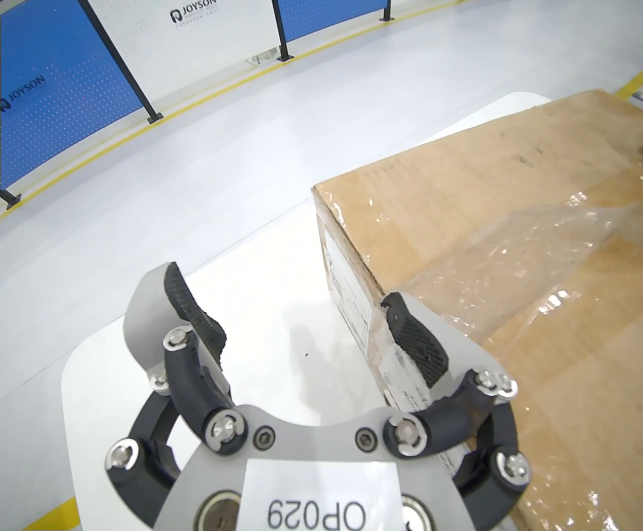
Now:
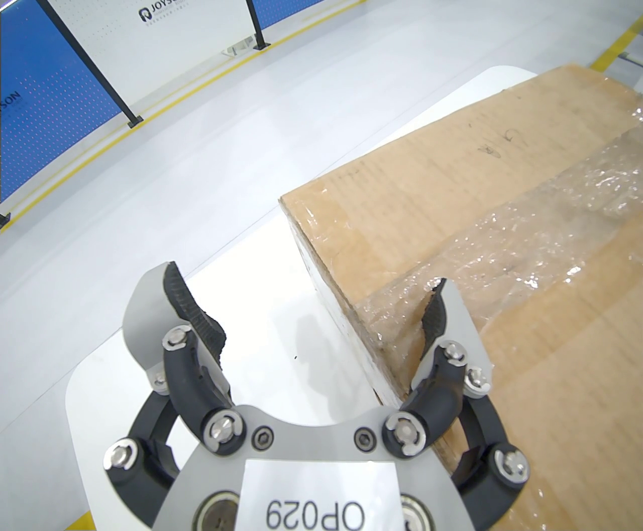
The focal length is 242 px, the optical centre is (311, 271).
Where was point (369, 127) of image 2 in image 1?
[384, 143]
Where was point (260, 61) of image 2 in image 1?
[283, 71]
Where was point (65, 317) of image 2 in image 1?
[64, 302]
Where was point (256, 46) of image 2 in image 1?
[280, 57]
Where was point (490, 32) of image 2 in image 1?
[508, 62]
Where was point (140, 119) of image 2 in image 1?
[160, 116]
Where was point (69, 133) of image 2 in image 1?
[89, 122]
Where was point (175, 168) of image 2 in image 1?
[190, 165]
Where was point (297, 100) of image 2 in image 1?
[315, 111]
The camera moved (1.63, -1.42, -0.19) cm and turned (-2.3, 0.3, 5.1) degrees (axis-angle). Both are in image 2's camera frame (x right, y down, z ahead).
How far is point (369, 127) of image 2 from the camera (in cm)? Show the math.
Same point in image 1: (384, 143)
Lens distortion: small
With the camera's turn undone = (384, 143) rotated by (2.3, -0.3, -5.1) degrees = (372, 124)
Shift in x = 372 - 369 = 3 px, too small to triangulate
Estimated depth ≈ 141.3 cm
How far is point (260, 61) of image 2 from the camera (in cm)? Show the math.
Same point in image 1: (283, 71)
Lens distortion: too large to triangulate
Estimated depth ≈ 209.8 cm
